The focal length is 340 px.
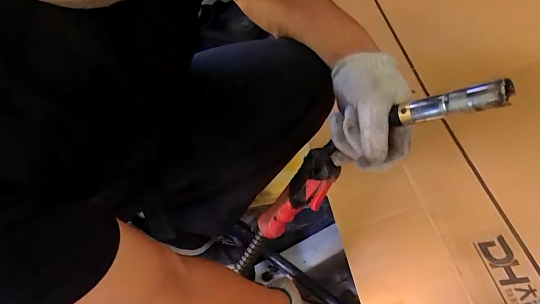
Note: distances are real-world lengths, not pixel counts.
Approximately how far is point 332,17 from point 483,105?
21.5 cm

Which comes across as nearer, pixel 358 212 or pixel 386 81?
pixel 386 81

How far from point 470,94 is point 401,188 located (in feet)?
1.388

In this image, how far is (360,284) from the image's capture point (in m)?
0.627

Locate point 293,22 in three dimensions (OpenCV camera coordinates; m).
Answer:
(0.032, -0.172, 0.449)

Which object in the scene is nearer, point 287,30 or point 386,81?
point 386,81

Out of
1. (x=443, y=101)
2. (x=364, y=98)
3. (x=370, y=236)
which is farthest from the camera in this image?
(x=370, y=236)

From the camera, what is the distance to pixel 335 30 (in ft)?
1.383

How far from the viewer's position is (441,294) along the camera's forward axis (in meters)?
0.568

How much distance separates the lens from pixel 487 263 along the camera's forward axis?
56.8 centimetres

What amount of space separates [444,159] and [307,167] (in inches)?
17.66

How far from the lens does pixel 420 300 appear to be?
1.892 ft

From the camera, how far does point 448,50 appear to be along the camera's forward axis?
3.062 feet

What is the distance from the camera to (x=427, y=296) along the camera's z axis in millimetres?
575

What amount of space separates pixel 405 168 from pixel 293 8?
1.376 ft

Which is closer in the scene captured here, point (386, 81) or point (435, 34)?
point (386, 81)

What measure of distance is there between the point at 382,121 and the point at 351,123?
1.71 inches

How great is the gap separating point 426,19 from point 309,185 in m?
0.831

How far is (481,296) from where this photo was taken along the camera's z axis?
1.787ft

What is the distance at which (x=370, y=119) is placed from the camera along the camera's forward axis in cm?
35.4

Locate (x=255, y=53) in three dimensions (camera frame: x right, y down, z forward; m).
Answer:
(-0.019, -0.128, 0.439)

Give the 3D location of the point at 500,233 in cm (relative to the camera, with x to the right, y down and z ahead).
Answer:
(40.0, 14.2, 58.9)

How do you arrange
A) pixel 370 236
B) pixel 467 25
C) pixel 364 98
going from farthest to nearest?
pixel 467 25, pixel 370 236, pixel 364 98
